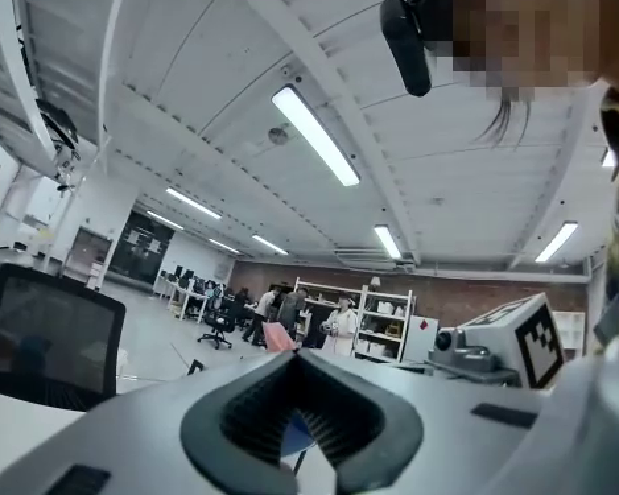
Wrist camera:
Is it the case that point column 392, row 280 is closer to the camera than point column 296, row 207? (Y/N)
N.
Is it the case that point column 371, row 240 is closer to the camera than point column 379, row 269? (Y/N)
Y.
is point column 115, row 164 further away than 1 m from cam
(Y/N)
Y.
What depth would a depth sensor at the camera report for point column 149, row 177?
3.55 m.
